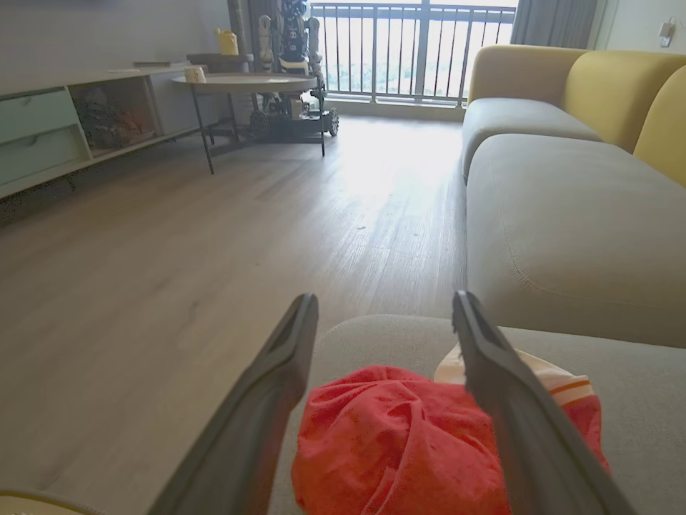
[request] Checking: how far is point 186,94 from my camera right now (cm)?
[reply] About 211.8 centimeters
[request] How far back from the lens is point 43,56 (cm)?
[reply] About 171.4 centimeters
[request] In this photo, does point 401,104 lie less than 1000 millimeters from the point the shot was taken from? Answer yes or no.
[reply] No
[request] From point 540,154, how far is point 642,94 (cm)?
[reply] About 64.3 centimeters
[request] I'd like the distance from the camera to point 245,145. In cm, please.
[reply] About 246.2 centimeters
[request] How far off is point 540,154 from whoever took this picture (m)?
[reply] About 1.032 meters
